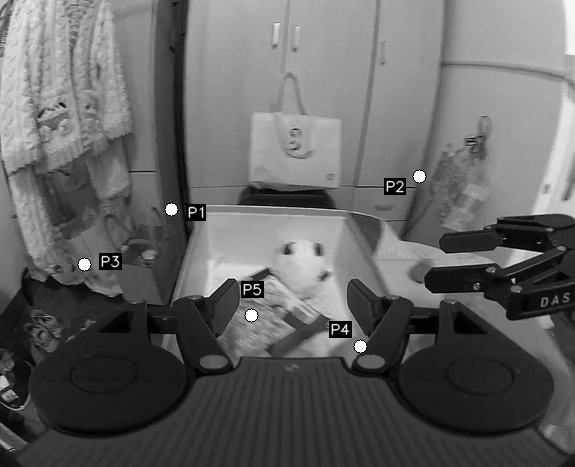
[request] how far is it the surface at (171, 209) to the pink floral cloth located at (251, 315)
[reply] My estimate is 1097 millimetres.
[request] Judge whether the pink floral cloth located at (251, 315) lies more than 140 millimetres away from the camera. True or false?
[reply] True
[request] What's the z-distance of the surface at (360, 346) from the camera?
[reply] Approximately 258 millimetres.
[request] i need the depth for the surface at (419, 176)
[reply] The surface at (419, 176) sits about 1166 millimetres away.
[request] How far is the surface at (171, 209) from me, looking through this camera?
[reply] That's 1190 millimetres.
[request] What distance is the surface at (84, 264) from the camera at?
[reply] It's about 768 millimetres away.
